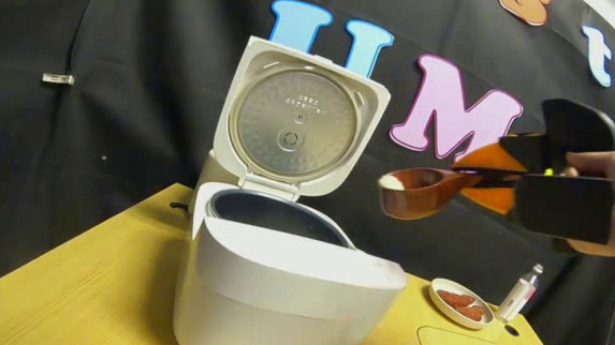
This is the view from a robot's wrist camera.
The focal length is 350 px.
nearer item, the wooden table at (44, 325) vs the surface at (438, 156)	the wooden table at (44, 325)
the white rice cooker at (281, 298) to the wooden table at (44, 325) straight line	10.5 inches
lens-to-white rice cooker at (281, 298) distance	11.2 inches
